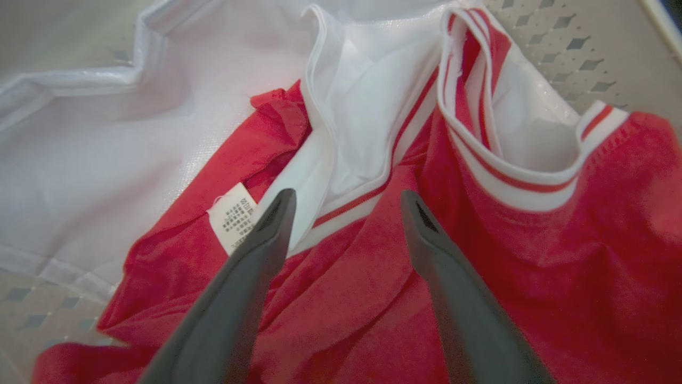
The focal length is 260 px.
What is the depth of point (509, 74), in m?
0.136
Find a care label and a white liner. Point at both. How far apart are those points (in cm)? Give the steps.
Care label: at (234, 213), depth ≈ 13.6 cm
White liner: at (79, 160), depth ≈ 10.1 cm
Offset in the image plane ≈ 5.6 cm
Depth offset = 13.6 - 10.1 = 3.5 cm
Distance = √(offset in the image plane² + depth offset²) = √(5.6² + 3.5²) = 6.6 cm
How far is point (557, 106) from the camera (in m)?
0.130
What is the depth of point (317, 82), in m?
0.136
